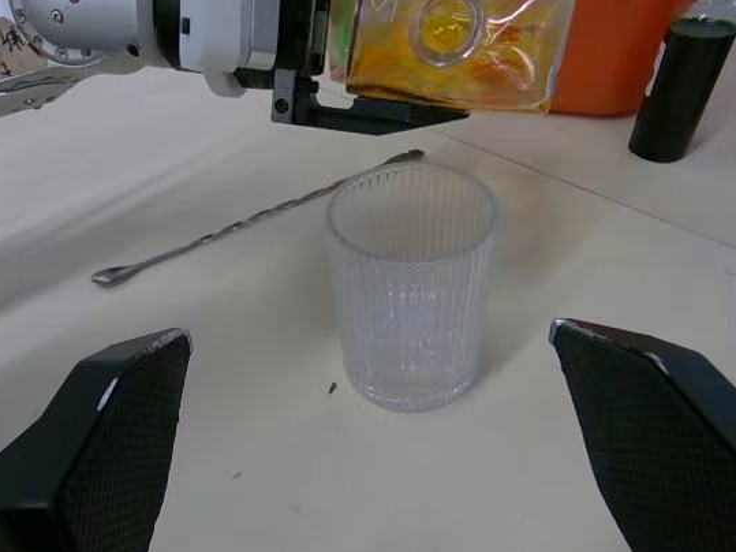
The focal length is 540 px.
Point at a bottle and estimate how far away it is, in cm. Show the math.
Position in the image: (698, 40)
Edges: (659, 55), (716, 79)
Apparent span = sqrt((716 - 659)**2 + (79 - 55)**2) = 62 px
Physical span ~ 3.9 cm
Distance = focal length * physical span / apparent span = 540 * 3.9 / 62 = 34.0 cm
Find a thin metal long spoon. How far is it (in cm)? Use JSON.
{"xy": [109, 278], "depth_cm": 33.8}
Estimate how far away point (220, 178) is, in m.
0.41
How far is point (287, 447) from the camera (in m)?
0.24
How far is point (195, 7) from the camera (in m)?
0.21
